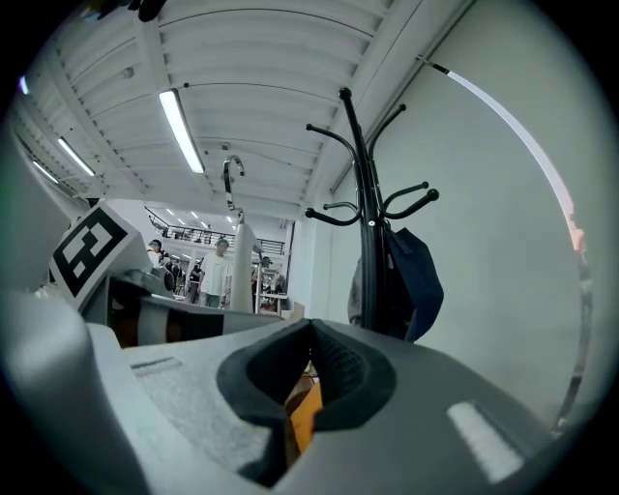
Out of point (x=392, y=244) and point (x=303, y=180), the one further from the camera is point (x=303, y=180).
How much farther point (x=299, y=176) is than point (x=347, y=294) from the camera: 1.02 m.
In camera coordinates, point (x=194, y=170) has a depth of 1.59 m.
